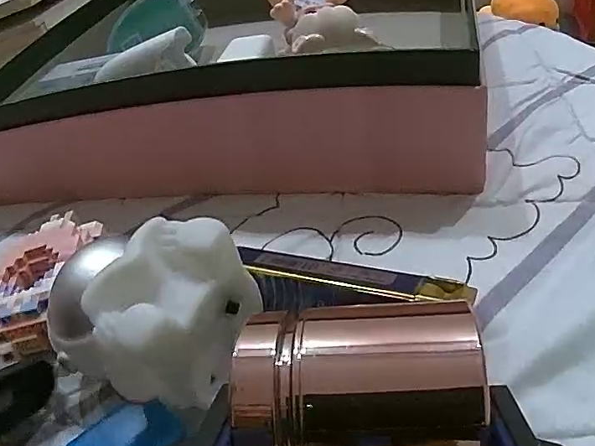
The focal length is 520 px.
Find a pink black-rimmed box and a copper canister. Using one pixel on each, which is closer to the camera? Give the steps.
Pink black-rimmed box: pixel (389, 118), depth ≈ 17.7 cm
Copper canister: pixel (342, 398), depth ≈ 9.3 cm
Compare the depths: 9.3 < 17.7
Closer to the camera: copper canister
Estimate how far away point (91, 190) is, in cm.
22.2
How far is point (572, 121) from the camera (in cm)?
22.1
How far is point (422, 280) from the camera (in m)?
0.151
